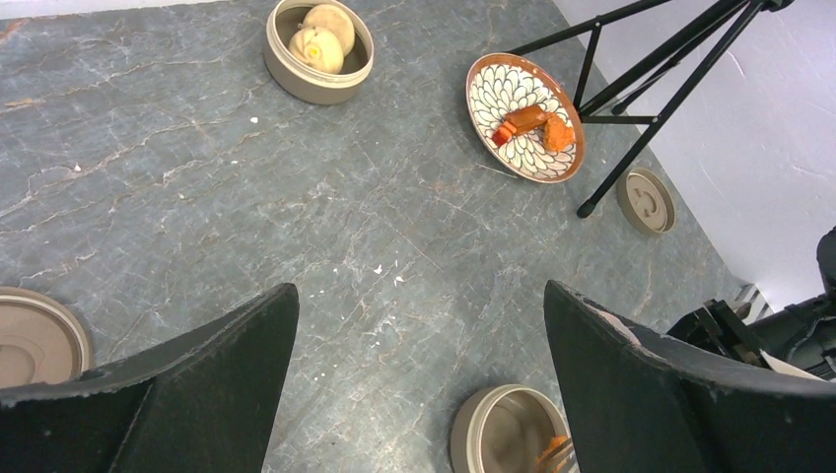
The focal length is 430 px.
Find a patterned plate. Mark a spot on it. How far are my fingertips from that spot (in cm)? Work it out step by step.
Where the fingertips would meet: at (419, 291), depth: about 14.9 cm
Patterned plate: at (509, 84), depth: about 63.0 cm
Ahead = object depth - fingertip depth = 63.0 - 14.9 = 48.1 cm
Right of the fingertips: about 12.7 cm
Down from the fingertips: about -24.6 cm
Straight-line distance = sqrt(ahead^2 + right^2 + down^2) = sqrt(48.1^2 + 12.7^2 + (-24.6)^2) = 55.5 cm
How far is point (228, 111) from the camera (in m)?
0.432
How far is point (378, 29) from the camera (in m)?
0.567
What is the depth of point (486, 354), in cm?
47.5
